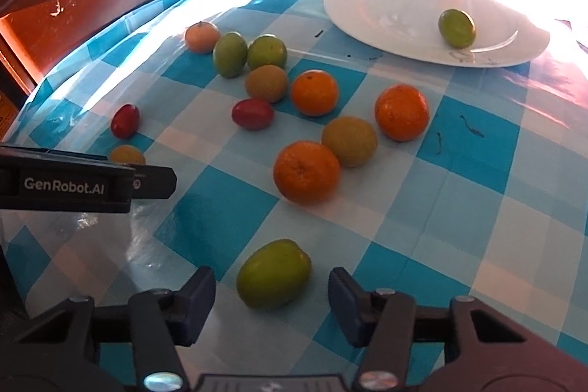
From the viewpoint of this photo, the green fruit is 6.1 inches away.
The green fruit is roughly 1.4 inches across.
